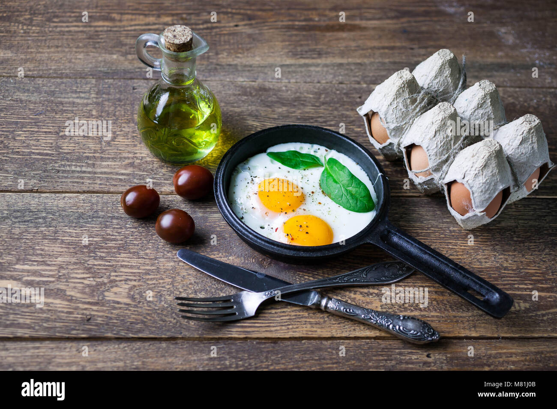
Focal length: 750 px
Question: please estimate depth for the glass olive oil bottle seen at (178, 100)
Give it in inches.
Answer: 25.3 inches

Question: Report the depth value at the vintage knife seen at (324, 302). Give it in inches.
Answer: 23.3 inches

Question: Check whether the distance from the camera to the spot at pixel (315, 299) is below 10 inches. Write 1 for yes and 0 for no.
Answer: 0

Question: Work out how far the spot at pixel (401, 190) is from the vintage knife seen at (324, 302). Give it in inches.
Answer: 5.9 inches

